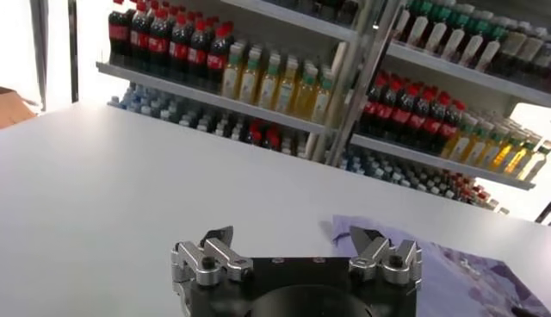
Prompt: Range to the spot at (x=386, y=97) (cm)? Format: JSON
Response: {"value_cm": 110.6}

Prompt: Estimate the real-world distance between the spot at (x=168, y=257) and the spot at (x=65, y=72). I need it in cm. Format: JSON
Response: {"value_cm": 192.1}

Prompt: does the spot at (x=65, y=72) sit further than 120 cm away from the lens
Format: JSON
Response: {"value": true}

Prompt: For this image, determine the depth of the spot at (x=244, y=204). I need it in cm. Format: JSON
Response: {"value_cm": 42.4}

